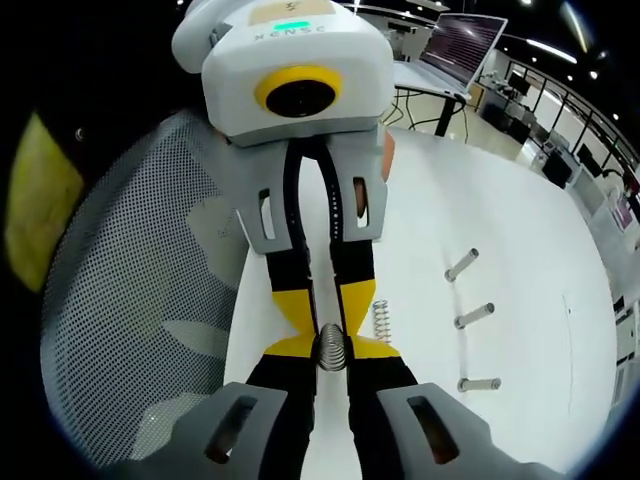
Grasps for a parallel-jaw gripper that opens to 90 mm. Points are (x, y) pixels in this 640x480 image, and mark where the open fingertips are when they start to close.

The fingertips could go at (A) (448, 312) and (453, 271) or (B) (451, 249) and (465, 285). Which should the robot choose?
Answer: B

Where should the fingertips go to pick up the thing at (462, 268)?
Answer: [[451, 256], [468, 277]]

